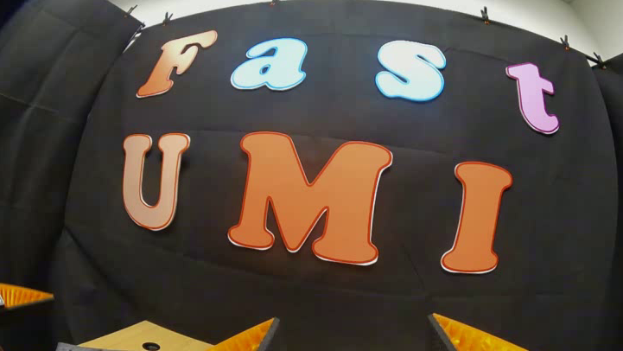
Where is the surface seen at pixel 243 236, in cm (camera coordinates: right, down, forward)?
(-16.7, 16.2, 63.6)

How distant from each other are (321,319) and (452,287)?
12.91 inches

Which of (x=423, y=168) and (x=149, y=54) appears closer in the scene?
(x=423, y=168)

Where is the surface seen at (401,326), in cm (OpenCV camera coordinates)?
(20.8, 40.7, 54.1)

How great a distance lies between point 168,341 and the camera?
0.61m

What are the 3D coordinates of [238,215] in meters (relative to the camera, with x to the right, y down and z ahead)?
(-0.180, 0.107, 0.649)

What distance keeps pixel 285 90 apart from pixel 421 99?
0.33 meters

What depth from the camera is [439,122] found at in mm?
584

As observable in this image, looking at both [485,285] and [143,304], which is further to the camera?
[143,304]

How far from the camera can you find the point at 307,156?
628 mm

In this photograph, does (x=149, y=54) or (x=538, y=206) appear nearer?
(x=538, y=206)

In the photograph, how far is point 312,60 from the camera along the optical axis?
672mm

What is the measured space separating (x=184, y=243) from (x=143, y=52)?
32.90 inches

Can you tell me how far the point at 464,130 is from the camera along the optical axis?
0.57 m

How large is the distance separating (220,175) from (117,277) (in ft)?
1.91

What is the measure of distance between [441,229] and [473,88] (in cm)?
41.2

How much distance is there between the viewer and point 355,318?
1.858 ft

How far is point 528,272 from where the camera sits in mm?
489

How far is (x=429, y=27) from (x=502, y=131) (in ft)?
1.30

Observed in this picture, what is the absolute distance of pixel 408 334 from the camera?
534 millimetres

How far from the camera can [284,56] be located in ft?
2.27
